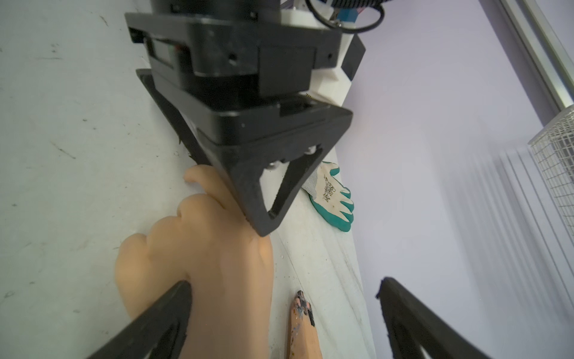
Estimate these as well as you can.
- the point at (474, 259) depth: 36.7 cm
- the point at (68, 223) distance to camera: 11.3 cm
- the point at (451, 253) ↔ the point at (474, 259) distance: 3.3 cm
